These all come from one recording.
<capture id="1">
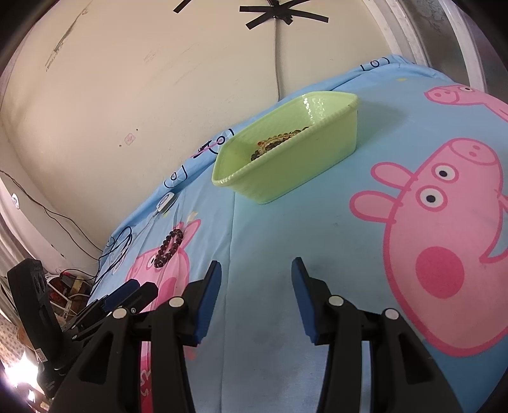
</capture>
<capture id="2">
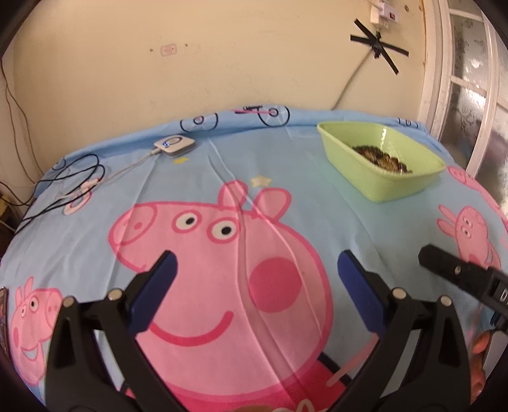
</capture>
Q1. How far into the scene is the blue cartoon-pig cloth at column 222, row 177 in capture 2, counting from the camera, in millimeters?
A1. It's 261mm away.

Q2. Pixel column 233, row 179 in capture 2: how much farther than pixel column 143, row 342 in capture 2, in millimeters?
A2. It's 157mm farther away.

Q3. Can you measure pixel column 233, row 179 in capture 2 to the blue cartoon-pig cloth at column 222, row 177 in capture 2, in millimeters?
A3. My estimate is 15mm.

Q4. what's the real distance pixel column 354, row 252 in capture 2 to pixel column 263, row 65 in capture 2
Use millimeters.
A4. Roughly 391mm in a straight line.

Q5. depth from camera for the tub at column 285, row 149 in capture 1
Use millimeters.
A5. Close to 152mm.

